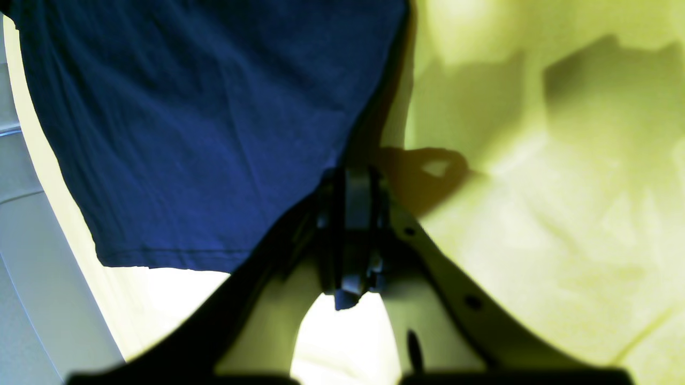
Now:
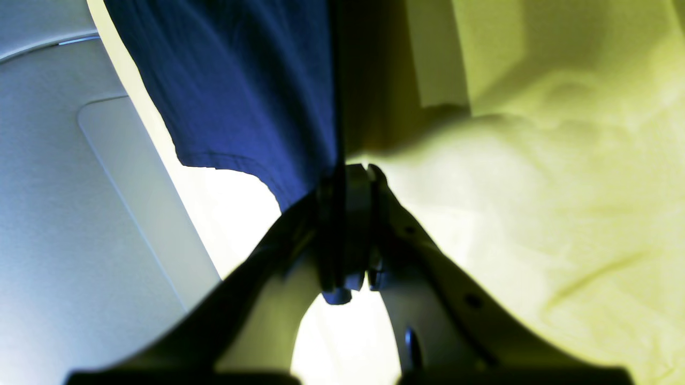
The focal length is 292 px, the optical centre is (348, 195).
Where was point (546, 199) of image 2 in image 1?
[574, 263]
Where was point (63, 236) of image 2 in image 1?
out of view
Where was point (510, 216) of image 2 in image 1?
[537, 286]
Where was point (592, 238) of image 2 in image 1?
[631, 300]
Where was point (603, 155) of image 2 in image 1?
[628, 212]
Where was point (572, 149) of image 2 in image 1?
[595, 209]
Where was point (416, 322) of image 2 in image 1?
on the gripper
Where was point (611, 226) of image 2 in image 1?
[649, 284]
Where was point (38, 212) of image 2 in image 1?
out of view
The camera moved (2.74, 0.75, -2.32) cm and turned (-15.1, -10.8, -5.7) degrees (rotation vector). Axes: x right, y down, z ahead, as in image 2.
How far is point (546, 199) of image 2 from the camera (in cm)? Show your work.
Same point in image 1: (574, 263)
Lens distortion: small
Corrected for the turn = (574, 263) rotated by (15.1, 10.8, 5.7) degrees = (660, 218)
Parallax in x = 660 - 546 = 114 px
Pixels from centre = 660 - 348 = 312 px
Depth = (focal length * move right - pixels from centre * move ahead) / parallax = (292 * 2.74 - 312 * (-2.32)) / 114 = (800.08 - (-723.84)) / 114 = 1523.92 / 114 = 13.4 cm
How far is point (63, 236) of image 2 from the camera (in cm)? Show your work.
Same point in image 1: out of view, so can't triangulate
Estimated depth ≈ 51.1 cm
